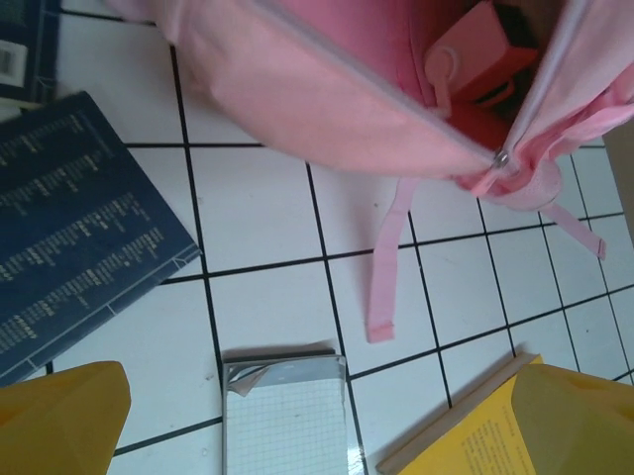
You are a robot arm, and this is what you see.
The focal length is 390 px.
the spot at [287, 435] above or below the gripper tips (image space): below
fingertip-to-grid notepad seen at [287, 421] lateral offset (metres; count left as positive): +0.022
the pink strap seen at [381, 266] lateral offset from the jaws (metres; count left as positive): -0.057
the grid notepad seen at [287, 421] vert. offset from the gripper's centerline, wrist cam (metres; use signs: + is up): -0.172
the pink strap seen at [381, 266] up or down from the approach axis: down
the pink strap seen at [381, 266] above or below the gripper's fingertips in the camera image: above
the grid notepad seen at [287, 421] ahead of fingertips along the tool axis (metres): 0.127
